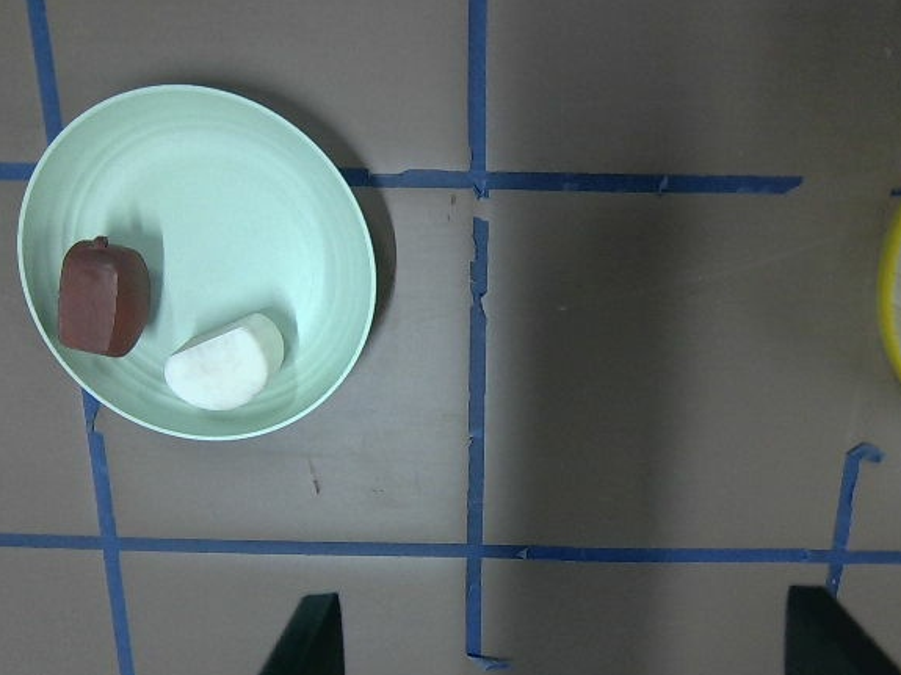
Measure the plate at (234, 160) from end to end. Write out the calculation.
Real size ≈ 19.7 cm
Edges: (63, 130), (328, 395)
Size in pixels = √((328 - 63)² + (395 - 130)²) = 375 px
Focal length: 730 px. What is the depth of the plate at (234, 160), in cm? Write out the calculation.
Distance = focal length · real size / size in pixels = 730 · 19.7 / 375 = 38.3 cm
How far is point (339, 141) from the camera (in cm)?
41.1
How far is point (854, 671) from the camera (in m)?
0.117
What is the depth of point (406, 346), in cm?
44.3
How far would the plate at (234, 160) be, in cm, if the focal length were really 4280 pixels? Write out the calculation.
Distance = focal length · real size / size in pixels = 4280 · 19.7 / 375 = 224.8 cm
